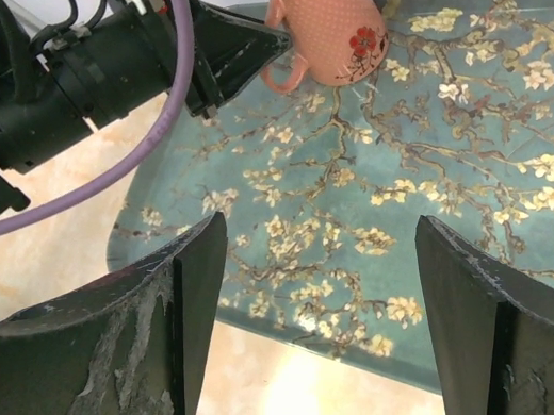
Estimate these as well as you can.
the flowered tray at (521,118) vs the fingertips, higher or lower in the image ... higher
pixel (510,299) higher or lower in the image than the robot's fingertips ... lower
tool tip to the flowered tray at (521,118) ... 9.5 inches
